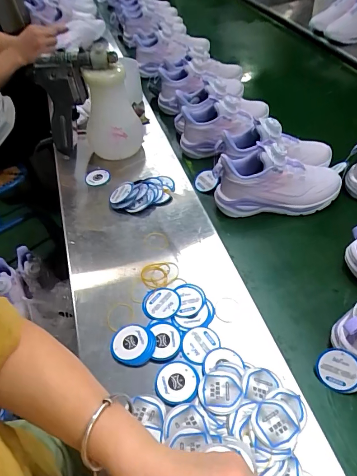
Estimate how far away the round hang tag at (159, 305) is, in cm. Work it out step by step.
Opposite edges: (142, 303), (180, 303)
Physical span across the view ≈ 5.2 cm
Apparent span = 180 − 142 = 38 px
Focal length ≈ 360 px
Distance from the camera = focal length × physical span / apparent span = 360 × 5.2 / 38 = 49.3 cm
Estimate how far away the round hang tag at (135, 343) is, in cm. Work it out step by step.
Opposite edges: (110, 345), (155, 345)
Physical span across the view ≈ 5.6 cm
Apparent span = 155 − 110 = 45 px
Distance from the camera = focal length × physical span / apparent span = 360 × 5.6 / 45 = 44.8 cm
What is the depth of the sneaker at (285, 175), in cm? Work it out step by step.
Opposite edges: (216, 187), (342, 183)
Physical span across the view ≈ 20.9 cm
Apparent span = √((342 − 216)² + (187 − 183)²) = 126 px
Distance from the camera = focal length × physical span / apparent span = 360 × 20.9 / 126 = 59.7 cm
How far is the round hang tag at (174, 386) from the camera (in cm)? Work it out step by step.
Opposite edges: (177, 360), (177, 405)
Physical span across the view ≈ 5.1 cm
Apparent span = 405 − 360 = 45 px
Distance from the camera = focal length × physical span / apparent span = 360 × 5.1 / 45 = 40.8 cm
